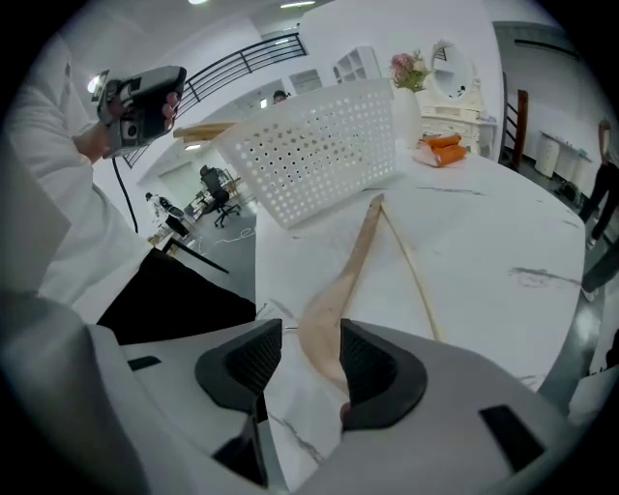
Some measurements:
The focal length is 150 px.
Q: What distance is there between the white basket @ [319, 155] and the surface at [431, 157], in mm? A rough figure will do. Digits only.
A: 299
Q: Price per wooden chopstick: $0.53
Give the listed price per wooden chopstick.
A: $0.53
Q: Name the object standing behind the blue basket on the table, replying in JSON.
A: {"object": "vase of flowers", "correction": "the basket is white, not blue"}
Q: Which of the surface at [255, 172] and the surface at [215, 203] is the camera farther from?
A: surface at [215, 203]
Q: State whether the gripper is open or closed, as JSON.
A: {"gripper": "open"}
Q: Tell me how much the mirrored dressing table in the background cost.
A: The photo doesn't show what the dressing table cost.
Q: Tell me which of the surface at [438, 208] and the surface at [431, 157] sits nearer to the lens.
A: surface at [438, 208]
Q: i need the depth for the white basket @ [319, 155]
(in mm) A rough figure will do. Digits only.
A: 228
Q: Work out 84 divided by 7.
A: It's 12
